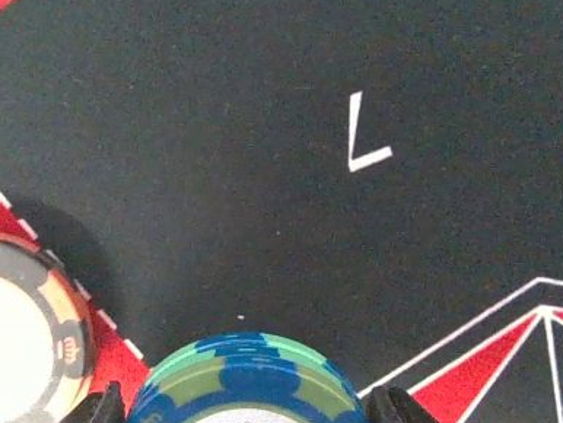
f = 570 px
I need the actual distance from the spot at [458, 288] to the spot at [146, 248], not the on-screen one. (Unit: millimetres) That's roughly 59 mm.
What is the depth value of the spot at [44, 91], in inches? The camera is 3.9 in from the spot at [44, 91].
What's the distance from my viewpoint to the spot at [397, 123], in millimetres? Somewhere near 106 mm.
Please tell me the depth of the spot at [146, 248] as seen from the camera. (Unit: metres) Looks like 0.105 m.
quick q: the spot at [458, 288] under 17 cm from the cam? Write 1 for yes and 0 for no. 1
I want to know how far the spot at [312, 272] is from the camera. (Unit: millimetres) About 108 mm from the camera.
